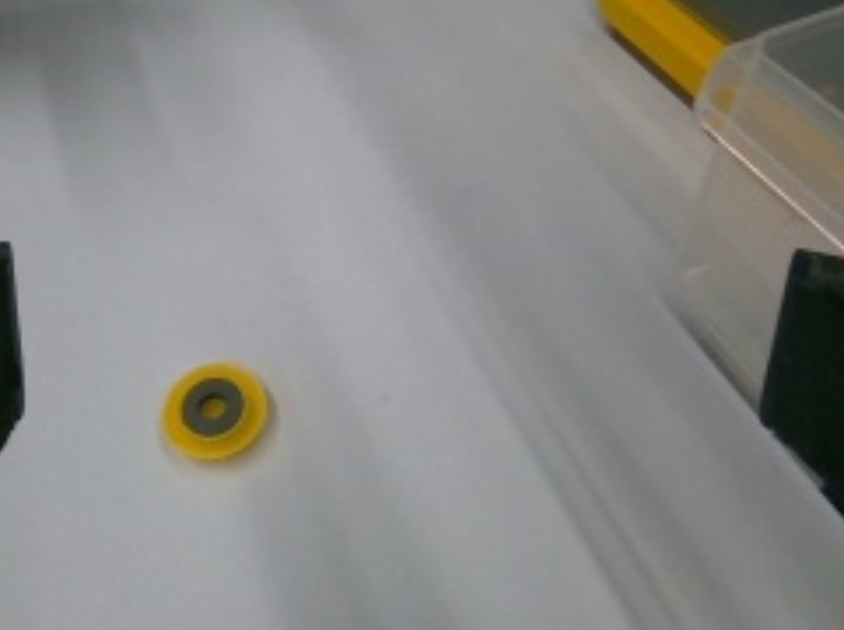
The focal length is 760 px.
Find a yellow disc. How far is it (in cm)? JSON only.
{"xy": [215, 411], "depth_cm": 22.0}
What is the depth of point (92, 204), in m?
0.28
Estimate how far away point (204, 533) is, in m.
0.20
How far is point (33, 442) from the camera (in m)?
0.22
